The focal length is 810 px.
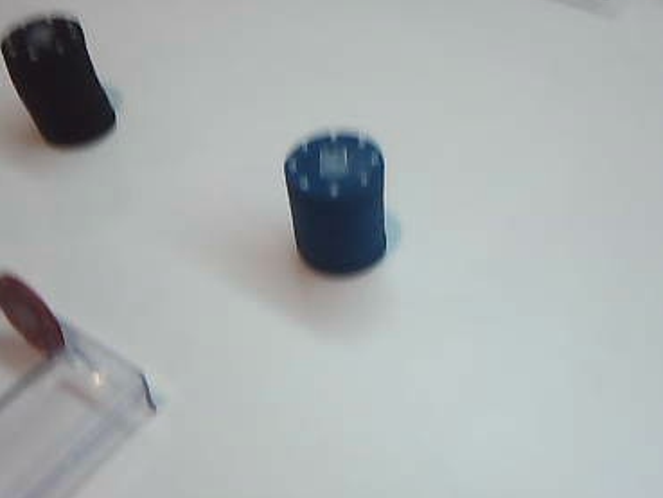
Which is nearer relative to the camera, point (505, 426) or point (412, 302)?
point (505, 426)

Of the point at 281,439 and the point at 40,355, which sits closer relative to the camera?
the point at 281,439

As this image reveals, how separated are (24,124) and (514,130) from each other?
0.845ft

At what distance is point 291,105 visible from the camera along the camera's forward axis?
1.427 ft

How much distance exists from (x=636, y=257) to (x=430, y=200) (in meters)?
0.094

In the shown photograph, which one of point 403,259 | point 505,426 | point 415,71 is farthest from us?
point 415,71

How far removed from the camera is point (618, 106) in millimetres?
411

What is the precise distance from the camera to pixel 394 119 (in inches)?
16.52

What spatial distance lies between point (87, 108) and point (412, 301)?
0.647 feet

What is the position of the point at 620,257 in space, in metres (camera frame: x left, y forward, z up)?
(-0.123, 0.343, -0.004)

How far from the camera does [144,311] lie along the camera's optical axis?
0.346m

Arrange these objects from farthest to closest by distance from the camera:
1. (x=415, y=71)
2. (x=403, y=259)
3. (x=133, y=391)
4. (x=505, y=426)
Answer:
(x=415, y=71) → (x=403, y=259) → (x=133, y=391) → (x=505, y=426)

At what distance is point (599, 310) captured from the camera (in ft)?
1.069

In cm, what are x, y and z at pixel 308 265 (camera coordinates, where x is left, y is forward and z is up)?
(1.0, 35.4, -0.7)

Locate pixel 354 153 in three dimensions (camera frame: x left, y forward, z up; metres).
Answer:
(-0.009, 0.321, 0.038)

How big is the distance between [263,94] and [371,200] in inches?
5.90

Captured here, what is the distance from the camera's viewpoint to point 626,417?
0.292 metres

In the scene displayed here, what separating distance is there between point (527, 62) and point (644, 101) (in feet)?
0.218

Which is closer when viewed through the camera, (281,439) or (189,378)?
(281,439)

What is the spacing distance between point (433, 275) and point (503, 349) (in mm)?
46

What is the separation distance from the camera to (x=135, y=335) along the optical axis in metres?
0.338

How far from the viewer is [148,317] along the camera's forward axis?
0.343m

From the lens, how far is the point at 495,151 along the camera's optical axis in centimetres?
39.6
